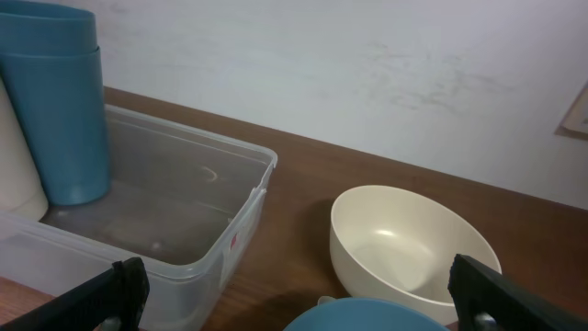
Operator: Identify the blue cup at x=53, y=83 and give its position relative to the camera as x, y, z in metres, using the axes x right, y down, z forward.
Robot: [-0.212, -0.072, 0.263]
